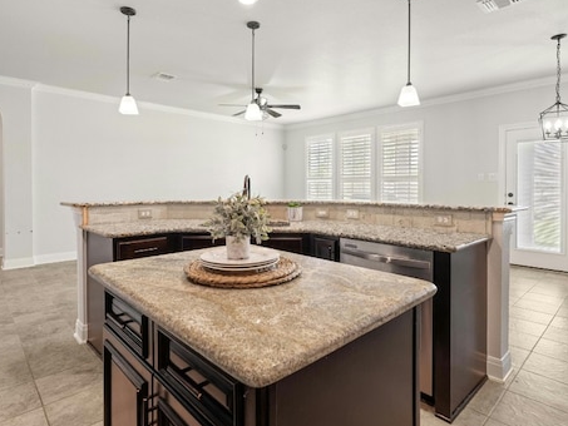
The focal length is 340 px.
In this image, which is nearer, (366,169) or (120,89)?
(120,89)

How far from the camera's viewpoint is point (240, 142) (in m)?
7.82

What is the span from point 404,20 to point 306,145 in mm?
5224

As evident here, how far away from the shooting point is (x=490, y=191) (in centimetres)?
534

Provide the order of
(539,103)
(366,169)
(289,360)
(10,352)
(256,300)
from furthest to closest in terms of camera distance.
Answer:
(366,169) → (539,103) → (10,352) → (256,300) → (289,360)

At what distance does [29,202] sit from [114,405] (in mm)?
4935

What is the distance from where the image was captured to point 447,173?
19.2ft

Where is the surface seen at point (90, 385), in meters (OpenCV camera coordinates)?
(-1.24, 1.10, 2.28)

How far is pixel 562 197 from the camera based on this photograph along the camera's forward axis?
468 centimetres

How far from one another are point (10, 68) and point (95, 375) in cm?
424

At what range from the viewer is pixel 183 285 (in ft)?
4.21

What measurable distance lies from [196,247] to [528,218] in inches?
189

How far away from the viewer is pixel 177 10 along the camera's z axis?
285cm

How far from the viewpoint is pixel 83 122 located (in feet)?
18.3

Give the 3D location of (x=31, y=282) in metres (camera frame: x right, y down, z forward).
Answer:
(-3.19, 0.86, 4.40)

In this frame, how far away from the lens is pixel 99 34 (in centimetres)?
332

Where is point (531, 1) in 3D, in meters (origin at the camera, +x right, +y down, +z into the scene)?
(2.02, -1.73, 2.70)

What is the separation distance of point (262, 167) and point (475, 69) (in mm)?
5038

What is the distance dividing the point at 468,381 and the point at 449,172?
4.42 m

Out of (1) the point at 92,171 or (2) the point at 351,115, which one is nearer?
(1) the point at 92,171

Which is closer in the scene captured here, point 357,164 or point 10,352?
point 10,352

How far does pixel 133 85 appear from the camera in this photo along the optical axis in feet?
16.8

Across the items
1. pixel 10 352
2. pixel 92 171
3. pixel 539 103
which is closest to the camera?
pixel 10 352
